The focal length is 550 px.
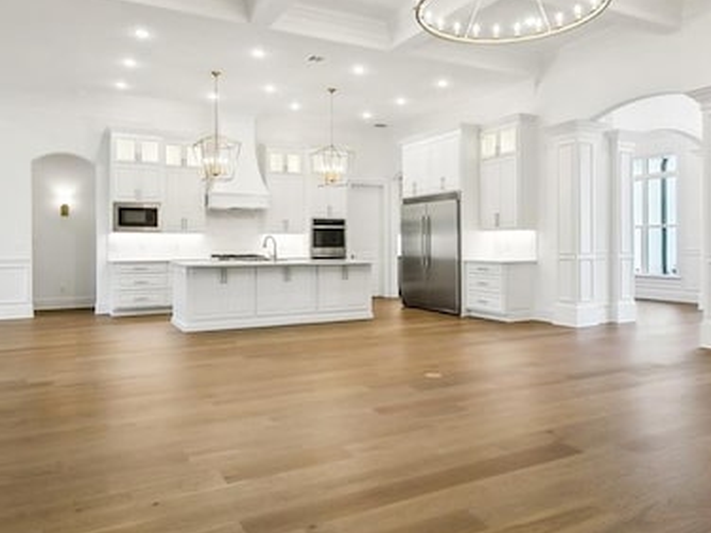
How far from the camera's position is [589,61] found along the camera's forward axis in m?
6.87

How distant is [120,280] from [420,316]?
181 inches

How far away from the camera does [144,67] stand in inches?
294

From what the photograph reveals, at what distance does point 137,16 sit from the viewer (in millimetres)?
5704

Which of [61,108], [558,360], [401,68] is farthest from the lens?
[61,108]

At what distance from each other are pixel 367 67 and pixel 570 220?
3.41 m

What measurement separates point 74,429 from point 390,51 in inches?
203

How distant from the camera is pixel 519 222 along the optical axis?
25.2 feet

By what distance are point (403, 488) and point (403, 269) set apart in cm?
740

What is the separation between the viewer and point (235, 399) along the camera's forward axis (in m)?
3.84

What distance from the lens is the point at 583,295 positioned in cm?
725

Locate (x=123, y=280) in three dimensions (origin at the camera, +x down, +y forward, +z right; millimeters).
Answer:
(201, 8603, -3506)

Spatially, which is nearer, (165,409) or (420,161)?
(165,409)

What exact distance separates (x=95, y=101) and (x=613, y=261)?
26.9 feet

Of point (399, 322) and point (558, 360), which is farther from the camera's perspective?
point (399, 322)

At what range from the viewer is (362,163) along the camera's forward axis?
11.2m

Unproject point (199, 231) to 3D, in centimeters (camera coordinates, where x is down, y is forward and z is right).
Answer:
(-60, 945, -261)

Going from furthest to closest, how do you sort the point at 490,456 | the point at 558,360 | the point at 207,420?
the point at 558,360
the point at 207,420
the point at 490,456

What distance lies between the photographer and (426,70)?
24.6 feet

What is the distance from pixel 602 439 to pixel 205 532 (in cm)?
204

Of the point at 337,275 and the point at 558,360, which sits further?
the point at 337,275

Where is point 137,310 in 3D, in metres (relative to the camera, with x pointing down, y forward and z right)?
(0.67, 8.71, -3.34)

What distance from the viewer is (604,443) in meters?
2.88
